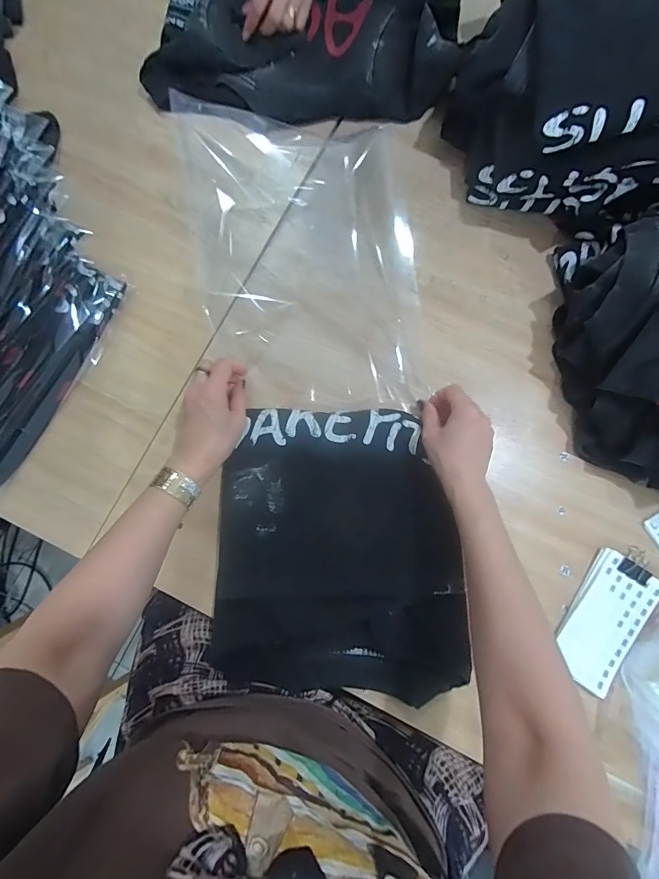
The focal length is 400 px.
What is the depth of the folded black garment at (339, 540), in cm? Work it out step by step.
Edge pixels: (339, 412), (339, 688)
True span ≈ 30.8 cm
Apparent span = 688 − 412 = 276 px
Depth = focal length × true span / apparent span = 400 × 30.8 / 276 = 44.6 cm
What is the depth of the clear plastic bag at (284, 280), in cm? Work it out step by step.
Edge pixels: (305, 127), (305, 409)
True span ≈ 34.9 cm
Apparent span = 409 − 127 = 282 px
Depth = focal length × true span / apparent span = 400 × 34.9 / 282 = 49.5 cm
